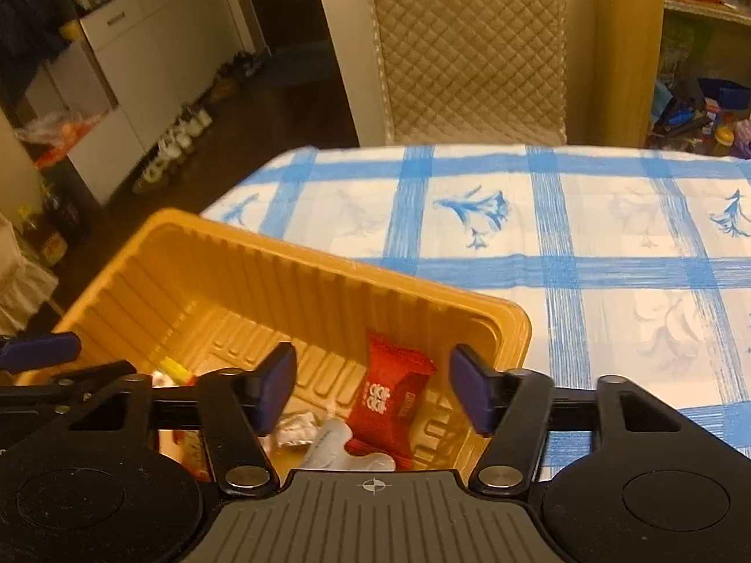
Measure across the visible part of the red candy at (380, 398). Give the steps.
Physical size ≈ 3.2 cm
Endpoints: (359, 393), (418, 408)
Size in the image = √((418 − 359)² + (408 − 393)²) = 61 px
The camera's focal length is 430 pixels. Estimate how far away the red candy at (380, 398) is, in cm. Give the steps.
Depth = focal length × physical size ÷ size in the image = 430 × 3.2 ÷ 61 = 22.6 cm
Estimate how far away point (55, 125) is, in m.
1.588
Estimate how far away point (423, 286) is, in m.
0.205
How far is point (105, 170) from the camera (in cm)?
172.3
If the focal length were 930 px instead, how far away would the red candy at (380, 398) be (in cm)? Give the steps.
Depth = focal length × physical size ÷ size in the image = 930 × 3.2 ÷ 61 = 48.8 cm
